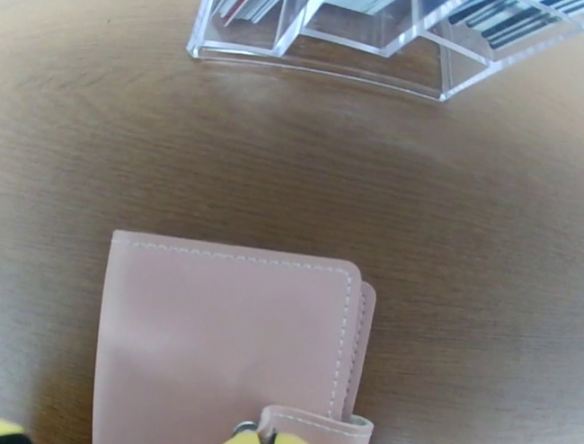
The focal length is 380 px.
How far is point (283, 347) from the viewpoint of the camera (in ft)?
0.326

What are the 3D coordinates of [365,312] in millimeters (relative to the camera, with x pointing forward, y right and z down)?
(112, 22, 27)

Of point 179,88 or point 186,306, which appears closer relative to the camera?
point 186,306

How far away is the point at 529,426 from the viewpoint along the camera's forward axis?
0.108 meters

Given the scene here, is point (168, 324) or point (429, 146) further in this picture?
point (429, 146)

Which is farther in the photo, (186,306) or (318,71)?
(318,71)

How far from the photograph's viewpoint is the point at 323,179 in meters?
0.120

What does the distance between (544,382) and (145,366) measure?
0.470 ft

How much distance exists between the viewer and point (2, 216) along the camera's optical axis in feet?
0.380

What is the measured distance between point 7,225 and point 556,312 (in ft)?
0.709

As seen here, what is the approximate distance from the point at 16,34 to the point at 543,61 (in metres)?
0.253

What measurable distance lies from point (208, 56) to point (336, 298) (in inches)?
3.74

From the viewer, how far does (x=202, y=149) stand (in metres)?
0.121

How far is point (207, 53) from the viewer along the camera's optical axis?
0.126m

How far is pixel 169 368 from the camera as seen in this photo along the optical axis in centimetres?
9.6

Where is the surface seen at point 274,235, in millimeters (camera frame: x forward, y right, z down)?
(117, -5, 4)

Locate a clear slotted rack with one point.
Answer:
(349, 39)

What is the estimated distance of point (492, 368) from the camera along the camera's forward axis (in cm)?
11.2
